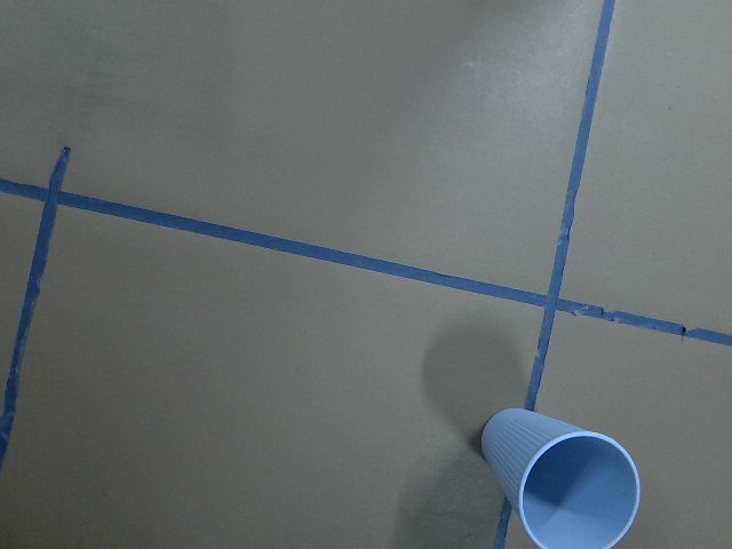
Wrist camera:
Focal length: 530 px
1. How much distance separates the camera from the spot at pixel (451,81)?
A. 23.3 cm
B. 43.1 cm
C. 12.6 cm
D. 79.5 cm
B
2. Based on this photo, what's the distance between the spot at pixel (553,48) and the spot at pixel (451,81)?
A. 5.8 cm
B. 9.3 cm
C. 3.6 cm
B
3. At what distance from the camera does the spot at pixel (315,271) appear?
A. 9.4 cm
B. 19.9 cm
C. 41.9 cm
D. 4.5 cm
C
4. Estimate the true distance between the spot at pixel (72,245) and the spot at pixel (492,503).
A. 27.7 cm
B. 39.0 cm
B
